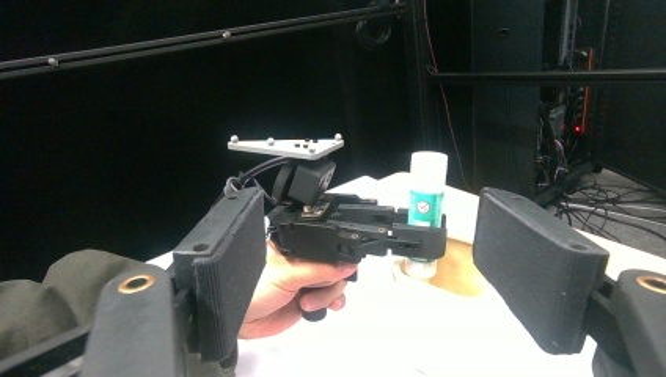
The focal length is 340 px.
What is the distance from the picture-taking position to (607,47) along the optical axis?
1789 mm

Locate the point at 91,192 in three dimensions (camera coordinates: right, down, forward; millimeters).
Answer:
(-625, 11, 879)

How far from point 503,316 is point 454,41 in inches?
56.24

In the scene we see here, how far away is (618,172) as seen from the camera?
1.87 meters

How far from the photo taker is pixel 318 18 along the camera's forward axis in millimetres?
1063

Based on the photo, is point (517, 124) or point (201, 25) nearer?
point (201, 25)

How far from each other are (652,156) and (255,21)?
194.3cm

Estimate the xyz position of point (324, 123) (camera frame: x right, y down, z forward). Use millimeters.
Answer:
(-30, -229, 1204)

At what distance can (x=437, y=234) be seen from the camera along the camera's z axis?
0.25 m

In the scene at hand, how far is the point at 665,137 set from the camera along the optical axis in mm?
1590

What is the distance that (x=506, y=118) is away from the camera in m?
1.59

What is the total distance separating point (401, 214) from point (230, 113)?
856mm

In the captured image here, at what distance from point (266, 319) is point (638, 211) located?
6.849 ft

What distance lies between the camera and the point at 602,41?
1778 mm

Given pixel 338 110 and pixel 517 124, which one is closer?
pixel 338 110

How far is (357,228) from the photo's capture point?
0.25m

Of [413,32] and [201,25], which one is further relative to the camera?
[413,32]
